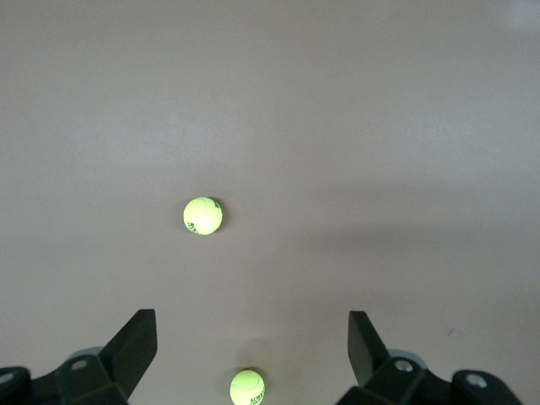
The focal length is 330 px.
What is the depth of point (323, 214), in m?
0.626
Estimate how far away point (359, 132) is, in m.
0.604
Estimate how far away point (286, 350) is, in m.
0.666
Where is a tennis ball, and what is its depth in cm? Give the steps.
Pixel: (248, 387)
Edges: (229, 387), (265, 387)
Apparent size = 265 − 229 = 36 px
Real size ≈ 6.9 cm
Distance from the camera = focal length × real size / apparent size = 330 × 6.9 / 36 = 63.2 cm
